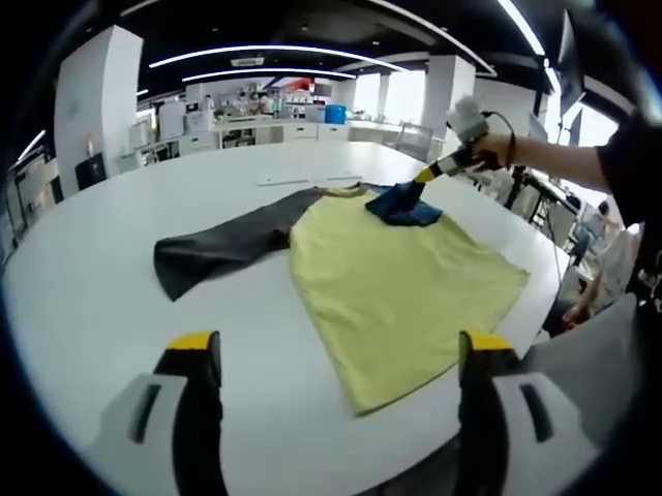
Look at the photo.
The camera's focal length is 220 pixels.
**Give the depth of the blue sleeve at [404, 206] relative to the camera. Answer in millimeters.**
418 mm

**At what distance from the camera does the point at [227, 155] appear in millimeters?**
786 mm

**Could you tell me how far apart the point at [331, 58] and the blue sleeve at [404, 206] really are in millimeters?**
6646 mm

